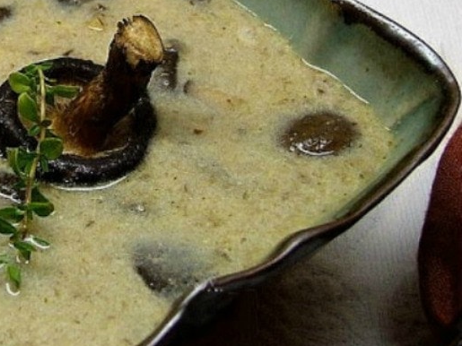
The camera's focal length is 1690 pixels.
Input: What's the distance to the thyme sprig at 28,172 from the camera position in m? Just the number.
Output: 0.466
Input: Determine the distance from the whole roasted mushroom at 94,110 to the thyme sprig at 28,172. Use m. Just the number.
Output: 0.031
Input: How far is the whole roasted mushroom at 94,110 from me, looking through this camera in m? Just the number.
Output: 0.486
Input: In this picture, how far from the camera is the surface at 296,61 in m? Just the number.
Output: 0.531
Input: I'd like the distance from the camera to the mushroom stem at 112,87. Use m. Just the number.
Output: 0.480
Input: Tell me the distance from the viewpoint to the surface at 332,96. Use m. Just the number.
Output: 0.519
